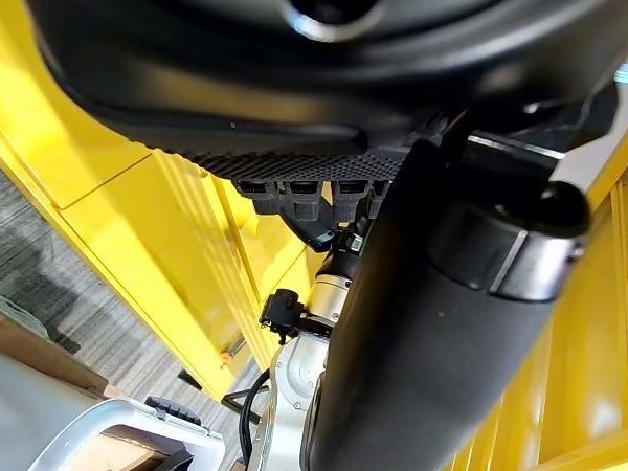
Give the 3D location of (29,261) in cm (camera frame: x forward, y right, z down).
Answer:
(65.0, -56.4, 5.2)

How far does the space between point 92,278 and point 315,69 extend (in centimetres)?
88.8

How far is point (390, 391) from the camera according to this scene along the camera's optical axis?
0.080 meters

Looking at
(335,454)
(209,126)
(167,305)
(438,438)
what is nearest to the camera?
(209,126)

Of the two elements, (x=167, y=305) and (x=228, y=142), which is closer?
(x=228, y=142)

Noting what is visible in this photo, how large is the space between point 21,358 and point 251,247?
1.653 ft

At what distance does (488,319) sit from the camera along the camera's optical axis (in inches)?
2.52

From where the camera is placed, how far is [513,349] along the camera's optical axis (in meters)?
0.067

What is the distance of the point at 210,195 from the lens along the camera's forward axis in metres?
0.259

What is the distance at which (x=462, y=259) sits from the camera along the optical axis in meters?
0.061

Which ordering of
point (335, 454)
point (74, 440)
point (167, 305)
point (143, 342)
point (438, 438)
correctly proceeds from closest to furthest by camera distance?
point (438, 438), point (335, 454), point (74, 440), point (167, 305), point (143, 342)

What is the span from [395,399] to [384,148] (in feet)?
0.207

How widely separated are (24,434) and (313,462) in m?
0.416

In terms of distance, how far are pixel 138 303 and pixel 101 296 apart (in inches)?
6.93

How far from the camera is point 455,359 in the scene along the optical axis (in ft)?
0.230

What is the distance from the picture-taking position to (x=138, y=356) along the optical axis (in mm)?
902

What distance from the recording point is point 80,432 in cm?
35.9

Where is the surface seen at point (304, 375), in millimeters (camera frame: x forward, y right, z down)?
(287, -10, 128)

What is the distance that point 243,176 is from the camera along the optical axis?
0.091 metres

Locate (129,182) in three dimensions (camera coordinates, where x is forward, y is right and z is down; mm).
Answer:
(589, -334, -95)

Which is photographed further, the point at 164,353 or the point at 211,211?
the point at 164,353

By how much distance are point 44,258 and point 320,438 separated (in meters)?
0.786

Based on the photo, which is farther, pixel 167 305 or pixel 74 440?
pixel 167 305
